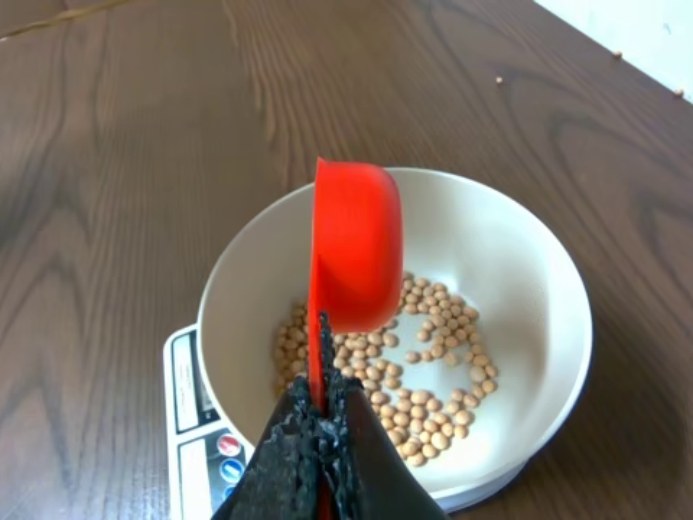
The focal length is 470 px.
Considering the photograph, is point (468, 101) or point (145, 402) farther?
point (468, 101)

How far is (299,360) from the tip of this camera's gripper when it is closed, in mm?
163

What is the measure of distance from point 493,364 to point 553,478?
0.067m

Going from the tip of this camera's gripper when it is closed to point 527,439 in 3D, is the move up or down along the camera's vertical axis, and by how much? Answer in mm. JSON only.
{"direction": "down", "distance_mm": 33}

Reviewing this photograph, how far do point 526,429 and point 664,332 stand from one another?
0.156m

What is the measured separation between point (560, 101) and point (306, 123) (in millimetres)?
238

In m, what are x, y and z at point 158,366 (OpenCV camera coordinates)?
(-0.132, 0.074, 0.317)

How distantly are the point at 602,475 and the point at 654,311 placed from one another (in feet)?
0.367

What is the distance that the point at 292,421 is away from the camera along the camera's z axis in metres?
0.084

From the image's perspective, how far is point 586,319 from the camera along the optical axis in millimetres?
187

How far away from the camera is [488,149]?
41.3 cm

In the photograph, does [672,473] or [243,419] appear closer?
[243,419]

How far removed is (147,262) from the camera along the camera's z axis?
1.245 feet

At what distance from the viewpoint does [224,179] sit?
43.3cm

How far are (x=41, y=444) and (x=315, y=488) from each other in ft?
1.025

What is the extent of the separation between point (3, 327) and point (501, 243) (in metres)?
0.377

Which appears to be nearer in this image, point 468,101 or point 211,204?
point 211,204

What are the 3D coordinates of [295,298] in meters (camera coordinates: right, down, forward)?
(-0.031, 0.023, 0.277)

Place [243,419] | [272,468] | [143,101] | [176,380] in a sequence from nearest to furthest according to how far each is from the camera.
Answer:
1. [272,468]
2. [243,419]
3. [176,380]
4. [143,101]

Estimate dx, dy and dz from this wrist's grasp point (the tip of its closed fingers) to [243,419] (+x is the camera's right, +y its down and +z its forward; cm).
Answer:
(-3.5, 3.2, 9.8)

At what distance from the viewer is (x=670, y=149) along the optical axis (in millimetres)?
388

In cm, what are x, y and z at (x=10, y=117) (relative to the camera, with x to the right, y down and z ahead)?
(-43.6, -18.5, 56.9)

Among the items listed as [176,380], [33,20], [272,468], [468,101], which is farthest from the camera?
[33,20]

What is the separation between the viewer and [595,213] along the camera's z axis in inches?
14.01

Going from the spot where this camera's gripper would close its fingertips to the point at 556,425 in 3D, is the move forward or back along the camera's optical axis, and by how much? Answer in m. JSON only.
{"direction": "forward", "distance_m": 0.070}

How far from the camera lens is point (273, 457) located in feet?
0.234

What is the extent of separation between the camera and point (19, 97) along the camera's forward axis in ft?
1.969
